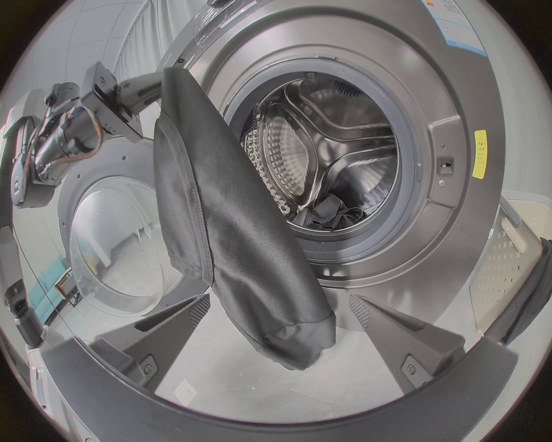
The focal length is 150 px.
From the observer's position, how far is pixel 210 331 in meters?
0.45

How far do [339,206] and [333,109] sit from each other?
286 millimetres

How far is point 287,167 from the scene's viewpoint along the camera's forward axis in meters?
0.53

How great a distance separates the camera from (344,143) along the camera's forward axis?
374 mm

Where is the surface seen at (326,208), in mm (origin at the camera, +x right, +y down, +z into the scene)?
(147, -38, 427)

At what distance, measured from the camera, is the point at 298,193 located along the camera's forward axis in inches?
22.13

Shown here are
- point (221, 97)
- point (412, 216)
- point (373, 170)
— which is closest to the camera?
point (412, 216)

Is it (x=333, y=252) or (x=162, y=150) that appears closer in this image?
(x=162, y=150)

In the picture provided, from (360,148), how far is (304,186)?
229 mm

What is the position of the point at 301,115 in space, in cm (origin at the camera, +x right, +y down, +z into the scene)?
(7.6, -32.4, 39.5)

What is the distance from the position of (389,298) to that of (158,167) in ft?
1.38

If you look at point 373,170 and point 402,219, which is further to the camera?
point 373,170

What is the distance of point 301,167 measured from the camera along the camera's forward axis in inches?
19.50

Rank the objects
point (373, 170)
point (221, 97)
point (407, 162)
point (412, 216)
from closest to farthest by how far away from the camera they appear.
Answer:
1. point (407, 162)
2. point (412, 216)
3. point (221, 97)
4. point (373, 170)

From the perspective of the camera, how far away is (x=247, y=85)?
16.0 cm

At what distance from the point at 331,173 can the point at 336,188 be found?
6.2 centimetres

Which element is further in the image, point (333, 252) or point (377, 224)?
point (333, 252)

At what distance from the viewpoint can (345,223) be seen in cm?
31.3

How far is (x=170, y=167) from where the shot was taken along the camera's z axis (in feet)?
0.44

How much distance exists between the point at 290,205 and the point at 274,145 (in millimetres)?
235

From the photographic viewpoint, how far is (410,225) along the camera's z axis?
0.526ft

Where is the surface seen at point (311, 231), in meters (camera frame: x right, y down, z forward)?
(0.081, 0.024, 0.338)

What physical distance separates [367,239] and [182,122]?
279 mm
